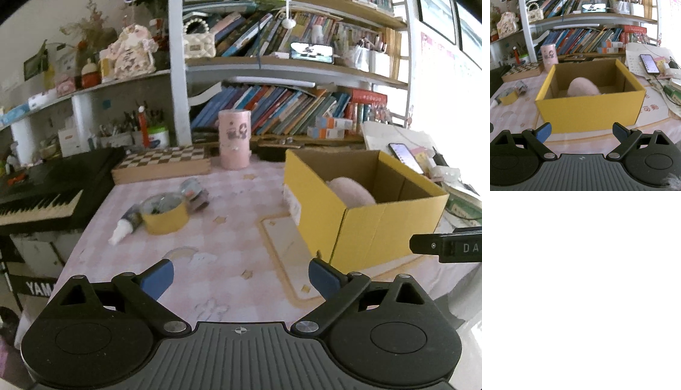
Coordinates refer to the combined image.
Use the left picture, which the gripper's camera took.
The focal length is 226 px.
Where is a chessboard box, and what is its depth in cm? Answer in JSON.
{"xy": [163, 165], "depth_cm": 58.0}
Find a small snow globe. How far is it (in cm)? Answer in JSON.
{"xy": [194, 193], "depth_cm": 43.2}
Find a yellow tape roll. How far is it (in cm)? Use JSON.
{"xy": [166, 218], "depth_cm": 38.2}
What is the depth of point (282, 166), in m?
0.653
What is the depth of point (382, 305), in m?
0.063
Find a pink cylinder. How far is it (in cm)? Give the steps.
Location: (235, 138)
Opposite edges: (219, 139), (250, 139)
Apparent span = 250 − 219 = 31 px
Real span ≈ 8.7 cm
Distance = focal length × real span ÷ apparent span = 226 × 8.7 ÷ 31 = 63.4 cm
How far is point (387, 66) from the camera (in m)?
0.637
